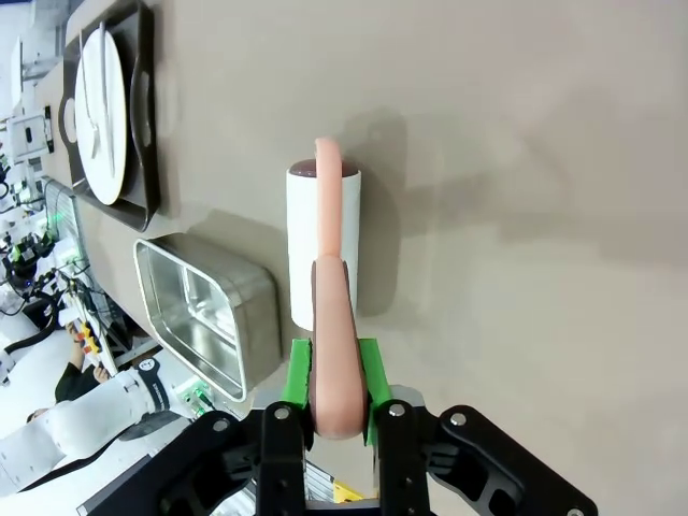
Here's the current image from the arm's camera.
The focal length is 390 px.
Of the surface at (x=497, y=330) and the surface at (x=542, y=477), the camera is farther from the surface at (x=497, y=330).
Relative to the camera, the surface at (x=570, y=116) sits at a depth of 15.4 cm.
Between the surface at (x=641, y=270) and the surface at (x=646, y=67), the object deeper in the scene is the surface at (x=641, y=270).
Seen from the camera, of the surface at (x=73, y=160) and the surface at (x=487, y=18) the further one is the surface at (x=73, y=160).
The distance from the surface at (x=646, y=67) to the surface at (x=570, y=116) is 4.8 cm.
